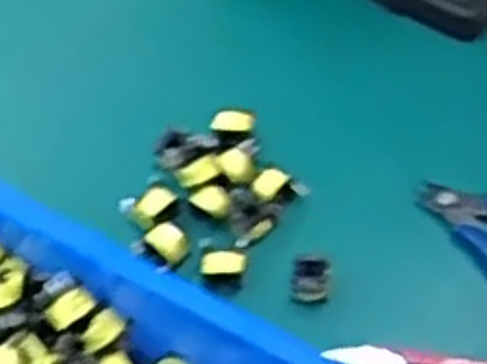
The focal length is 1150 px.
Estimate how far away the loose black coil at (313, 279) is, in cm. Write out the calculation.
Edge pixels: (310, 254), (310, 305)
True size ≈ 2.5 cm
Size in pixels = 305 - 254 = 51 px
Distance from the camera = focal length · true size / size in pixels = 1150 · 2.5 / 51 = 56.4 cm
